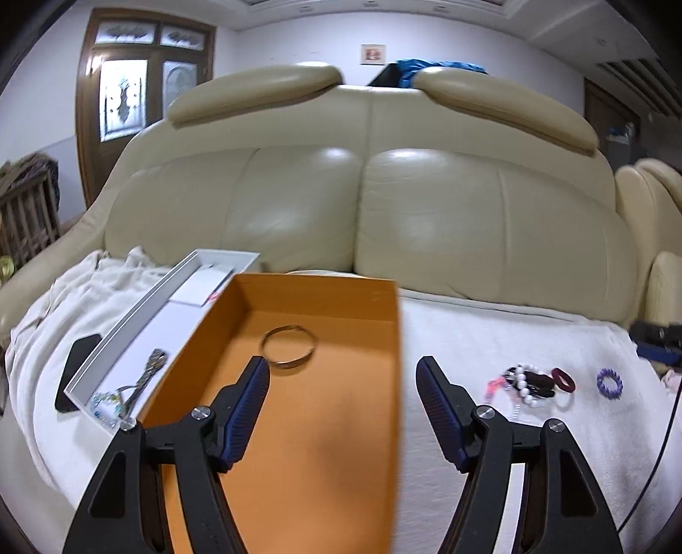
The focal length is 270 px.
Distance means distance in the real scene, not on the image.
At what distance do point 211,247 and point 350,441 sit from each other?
1.340 feet

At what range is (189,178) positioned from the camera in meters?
0.498

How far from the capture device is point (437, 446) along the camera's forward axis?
0.186 meters

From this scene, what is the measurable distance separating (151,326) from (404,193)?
452 mm

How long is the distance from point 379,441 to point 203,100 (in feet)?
2.689

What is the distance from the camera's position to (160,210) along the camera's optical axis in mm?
485

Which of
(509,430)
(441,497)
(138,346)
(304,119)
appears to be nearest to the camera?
(509,430)

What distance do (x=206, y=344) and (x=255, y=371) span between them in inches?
7.37

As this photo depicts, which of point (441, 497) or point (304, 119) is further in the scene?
point (304, 119)

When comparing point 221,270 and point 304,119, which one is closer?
point 221,270

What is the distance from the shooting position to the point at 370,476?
16.7cm

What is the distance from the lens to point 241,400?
7.9cm

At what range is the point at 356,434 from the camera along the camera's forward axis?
19.9cm

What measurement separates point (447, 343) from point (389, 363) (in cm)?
8.9

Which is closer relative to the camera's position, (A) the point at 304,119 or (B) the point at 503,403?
(B) the point at 503,403

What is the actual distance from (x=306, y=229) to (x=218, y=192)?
0.208 m

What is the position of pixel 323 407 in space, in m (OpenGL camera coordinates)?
(-0.016, -0.120, -0.223)

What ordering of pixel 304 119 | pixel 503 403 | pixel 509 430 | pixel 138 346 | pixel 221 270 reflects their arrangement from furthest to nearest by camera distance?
pixel 304 119
pixel 221 270
pixel 138 346
pixel 503 403
pixel 509 430

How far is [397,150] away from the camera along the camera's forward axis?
0.470m

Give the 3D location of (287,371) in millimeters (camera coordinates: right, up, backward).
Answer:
(-56, -97, -257)

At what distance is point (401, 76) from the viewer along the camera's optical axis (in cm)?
68.7

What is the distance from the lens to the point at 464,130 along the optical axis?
1.520ft

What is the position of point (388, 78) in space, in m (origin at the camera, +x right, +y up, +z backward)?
(0.162, 0.692, -0.715)
